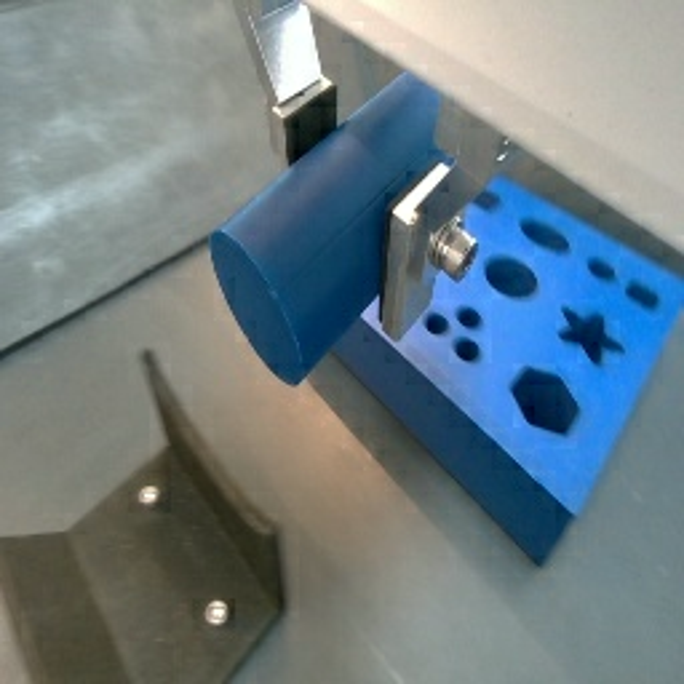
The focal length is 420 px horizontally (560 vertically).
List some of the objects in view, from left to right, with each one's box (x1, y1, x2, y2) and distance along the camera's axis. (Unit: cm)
1. dark metal bracket: [0, 353, 283, 684], 24.1 cm
2. blue block with holes: [337, 179, 684, 564], 28.7 cm

